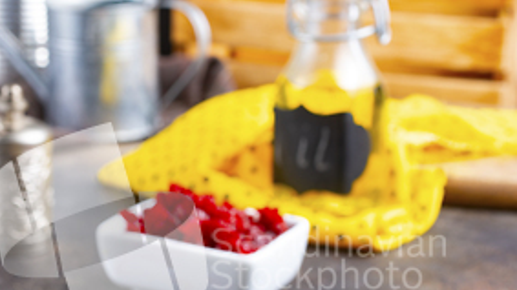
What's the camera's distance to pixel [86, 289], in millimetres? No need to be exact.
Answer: About 817 mm
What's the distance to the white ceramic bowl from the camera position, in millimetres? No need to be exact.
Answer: About 774 mm
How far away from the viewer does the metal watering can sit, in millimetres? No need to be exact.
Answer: About 1009 mm
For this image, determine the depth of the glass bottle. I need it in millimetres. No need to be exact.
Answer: About 886 mm
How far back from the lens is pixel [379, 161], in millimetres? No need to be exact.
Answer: About 904 mm
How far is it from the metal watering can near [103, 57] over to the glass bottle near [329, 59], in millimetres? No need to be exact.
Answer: About 188 mm
